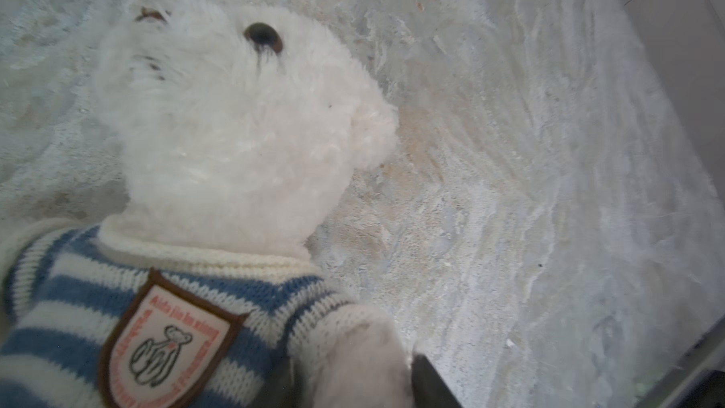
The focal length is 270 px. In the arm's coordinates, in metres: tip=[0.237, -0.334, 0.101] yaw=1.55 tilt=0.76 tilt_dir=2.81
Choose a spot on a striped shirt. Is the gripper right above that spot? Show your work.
Striped shirt: at (70, 292)
Going straight down, the gripper lands at: (350, 371)
Gap right in the picture ~ -0.090 m
Gap up in the picture ~ 0.025 m
Picture right, in the arm's axes = (cos(yaw), sin(yaw)) = (cos(1.55), sin(1.55)) = (0.021, 1.000)
Picture up, in the arm's axes = (-sin(yaw), cos(yaw)) = (-1.000, 0.021)
Move = gap right * picture right + gap up * picture up = -0.090 * (0.021, 1.000) + 0.025 * (-1.000, 0.021) = (-0.027, -0.089) m
Goal = tip + move = (0.237, -0.334) + (-0.027, -0.089) = (0.210, -0.423) m
Distance to move = sqrt((-0.027)**2 + (-0.089)**2) = 0.093 m
Lined up (within 0.02 m)? 0.093 >= 0.02, so no
